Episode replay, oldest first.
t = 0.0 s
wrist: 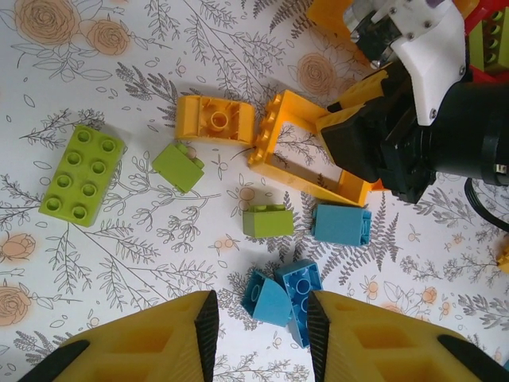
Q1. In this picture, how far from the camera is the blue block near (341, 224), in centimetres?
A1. 26.1 cm

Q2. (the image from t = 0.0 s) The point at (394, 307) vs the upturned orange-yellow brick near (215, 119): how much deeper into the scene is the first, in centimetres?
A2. 7.0 cm

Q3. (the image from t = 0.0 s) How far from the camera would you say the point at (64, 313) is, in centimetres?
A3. 21.8 cm

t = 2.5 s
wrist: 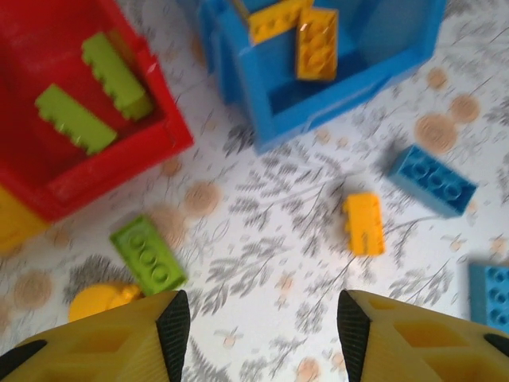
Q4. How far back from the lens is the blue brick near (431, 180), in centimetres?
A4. 26.0 cm

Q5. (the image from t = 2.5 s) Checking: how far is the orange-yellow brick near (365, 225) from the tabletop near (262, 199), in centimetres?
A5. 8.4 cm

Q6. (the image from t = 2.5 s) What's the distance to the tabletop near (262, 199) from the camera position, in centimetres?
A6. 26.3 cm

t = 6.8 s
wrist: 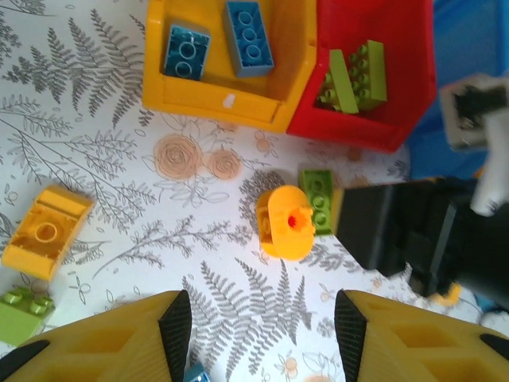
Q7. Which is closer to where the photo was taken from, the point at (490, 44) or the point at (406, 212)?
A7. the point at (406, 212)

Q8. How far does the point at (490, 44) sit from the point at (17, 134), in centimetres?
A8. 40.1 cm

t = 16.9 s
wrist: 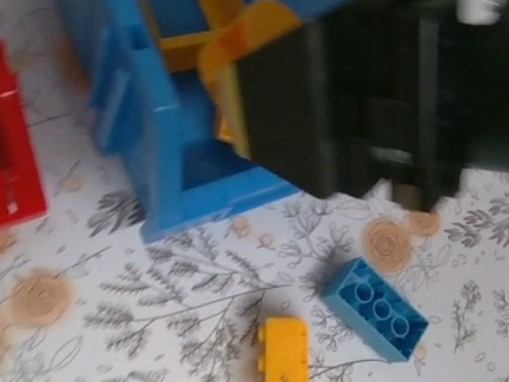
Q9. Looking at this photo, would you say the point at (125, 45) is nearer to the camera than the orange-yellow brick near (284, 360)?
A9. yes

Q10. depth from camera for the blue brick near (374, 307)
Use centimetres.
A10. 32.3 cm

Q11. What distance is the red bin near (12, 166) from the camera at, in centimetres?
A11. 24.6 cm

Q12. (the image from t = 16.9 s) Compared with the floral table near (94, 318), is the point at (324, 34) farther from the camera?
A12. no

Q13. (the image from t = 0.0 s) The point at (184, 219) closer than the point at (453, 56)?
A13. no

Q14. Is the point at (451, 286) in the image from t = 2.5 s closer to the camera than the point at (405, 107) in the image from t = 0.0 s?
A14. no

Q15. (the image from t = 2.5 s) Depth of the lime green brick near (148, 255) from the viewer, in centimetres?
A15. 24.0 cm

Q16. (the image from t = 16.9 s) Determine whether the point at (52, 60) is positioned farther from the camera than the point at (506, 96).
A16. yes

